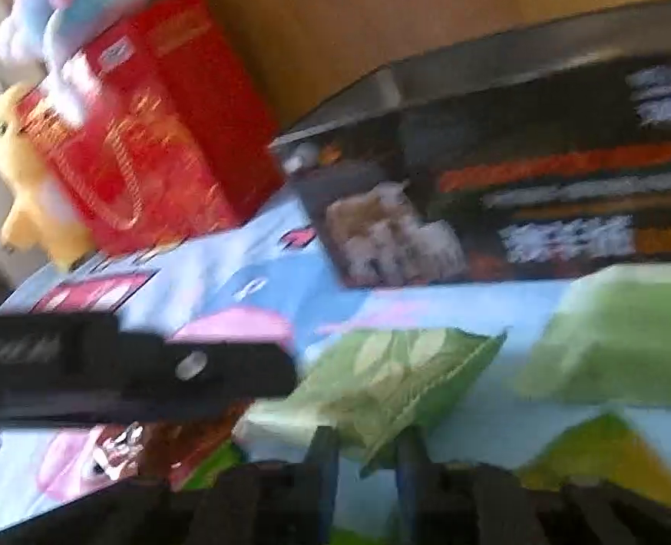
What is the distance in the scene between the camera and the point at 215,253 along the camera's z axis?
417 mm

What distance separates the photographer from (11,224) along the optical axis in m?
0.589

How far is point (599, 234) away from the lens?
0.664ft

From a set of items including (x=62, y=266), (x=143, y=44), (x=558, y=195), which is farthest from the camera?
(x=62, y=266)

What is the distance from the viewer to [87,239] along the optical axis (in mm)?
608

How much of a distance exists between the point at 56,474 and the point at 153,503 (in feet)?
0.741

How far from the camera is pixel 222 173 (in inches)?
18.17

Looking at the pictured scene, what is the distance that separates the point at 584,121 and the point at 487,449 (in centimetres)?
11.5

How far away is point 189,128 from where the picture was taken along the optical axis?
1.433ft

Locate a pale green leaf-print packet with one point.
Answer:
(387,384)

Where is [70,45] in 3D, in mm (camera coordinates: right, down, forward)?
(-213, -183, 399)

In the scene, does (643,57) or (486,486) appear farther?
(643,57)

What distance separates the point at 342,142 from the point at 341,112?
0.022 metres

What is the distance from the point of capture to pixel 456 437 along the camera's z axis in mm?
166

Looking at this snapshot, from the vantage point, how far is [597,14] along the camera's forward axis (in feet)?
0.812

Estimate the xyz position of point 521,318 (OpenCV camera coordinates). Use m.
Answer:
(0.069, 0.017, 0.205)

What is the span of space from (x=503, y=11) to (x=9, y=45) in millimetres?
452

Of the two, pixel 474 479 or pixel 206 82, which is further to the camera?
pixel 206 82
